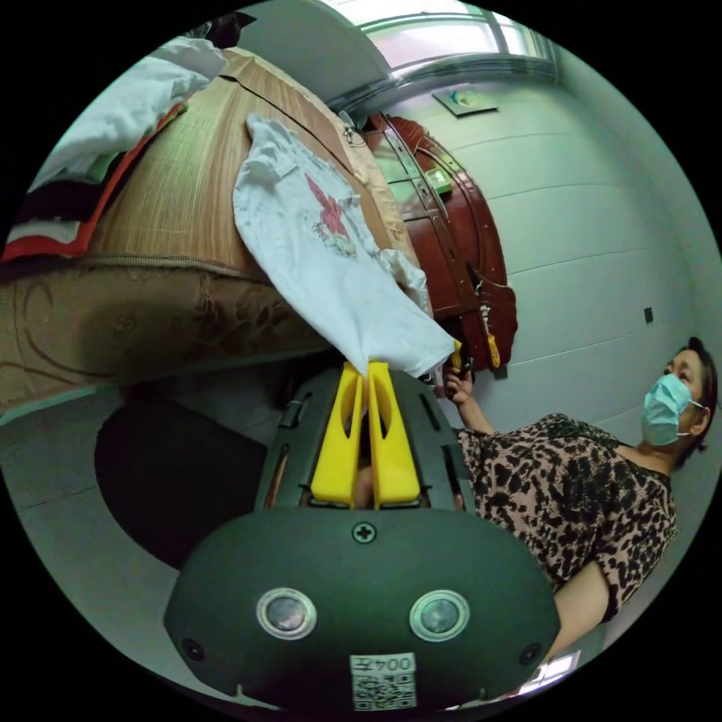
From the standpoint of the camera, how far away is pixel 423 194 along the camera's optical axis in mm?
1100

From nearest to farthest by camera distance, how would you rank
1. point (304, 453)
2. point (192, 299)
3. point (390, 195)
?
point (304, 453) → point (192, 299) → point (390, 195)

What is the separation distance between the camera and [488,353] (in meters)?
1.141

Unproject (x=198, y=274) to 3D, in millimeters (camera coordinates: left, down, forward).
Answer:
(176, -98, 170)

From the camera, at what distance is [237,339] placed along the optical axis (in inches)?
11.08

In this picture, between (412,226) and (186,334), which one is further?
(412,226)

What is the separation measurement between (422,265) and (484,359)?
2.190 feet

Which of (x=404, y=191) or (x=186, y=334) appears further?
(x=404, y=191)

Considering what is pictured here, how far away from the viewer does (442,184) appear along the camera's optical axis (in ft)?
3.597

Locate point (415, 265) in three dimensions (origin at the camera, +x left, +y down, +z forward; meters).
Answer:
(-0.280, -0.562, 1.064)

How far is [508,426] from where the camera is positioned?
51.13 inches

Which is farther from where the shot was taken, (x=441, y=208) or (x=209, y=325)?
(x=441, y=208)

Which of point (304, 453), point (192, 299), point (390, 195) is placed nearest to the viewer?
point (304, 453)

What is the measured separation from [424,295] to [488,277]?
683mm

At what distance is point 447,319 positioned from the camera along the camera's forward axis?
1.161 meters

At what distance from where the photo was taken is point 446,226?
110.5 cm

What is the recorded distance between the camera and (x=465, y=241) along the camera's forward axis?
3.823 feet

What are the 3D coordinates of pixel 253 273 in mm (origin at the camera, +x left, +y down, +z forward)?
(141, -121, 234)

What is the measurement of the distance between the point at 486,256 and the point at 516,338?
1.870 ft

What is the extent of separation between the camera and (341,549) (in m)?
0.042

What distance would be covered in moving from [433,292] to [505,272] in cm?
54.8

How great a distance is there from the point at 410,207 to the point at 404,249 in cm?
39.1

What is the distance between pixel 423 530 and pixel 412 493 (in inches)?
0.62
